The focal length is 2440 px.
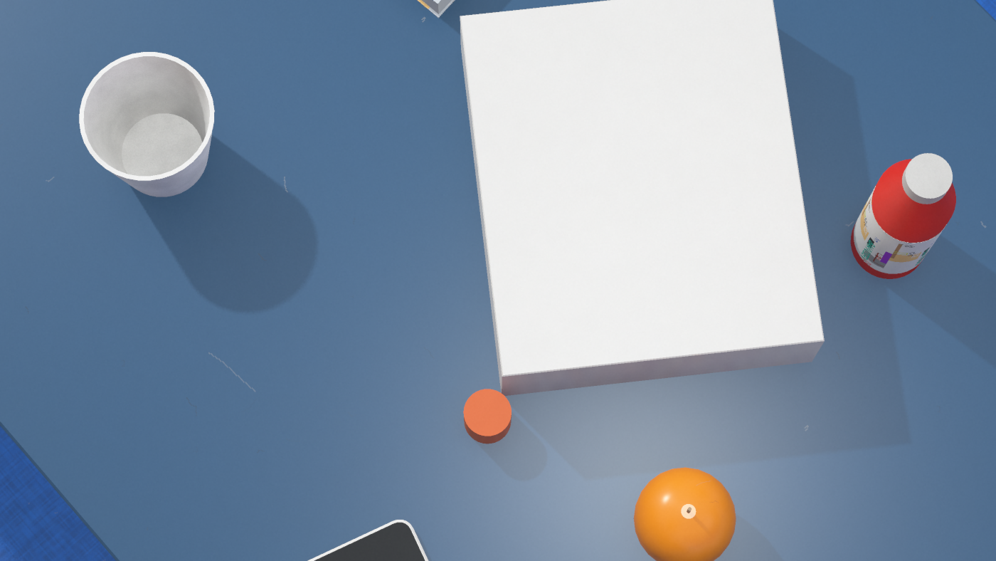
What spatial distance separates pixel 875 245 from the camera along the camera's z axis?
164.2cm

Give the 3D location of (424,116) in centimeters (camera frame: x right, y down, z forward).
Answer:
(-5.2, -11.6, 172.5)

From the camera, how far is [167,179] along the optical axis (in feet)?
5.368

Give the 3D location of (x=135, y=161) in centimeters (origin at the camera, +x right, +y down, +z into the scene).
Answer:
(-25.5, -8.3, 171.2)

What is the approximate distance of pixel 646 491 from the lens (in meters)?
1.614

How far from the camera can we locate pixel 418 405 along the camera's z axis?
5.492ft

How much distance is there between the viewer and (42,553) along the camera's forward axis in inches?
98.94

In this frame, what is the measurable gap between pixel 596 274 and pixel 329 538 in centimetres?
25.4

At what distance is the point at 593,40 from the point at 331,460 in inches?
13.32

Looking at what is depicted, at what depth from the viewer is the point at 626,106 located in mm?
1659

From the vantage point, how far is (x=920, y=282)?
66.82 inches

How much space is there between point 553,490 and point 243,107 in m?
0.350

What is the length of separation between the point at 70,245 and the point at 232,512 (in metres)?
0.221

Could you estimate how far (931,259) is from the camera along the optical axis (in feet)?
5.582
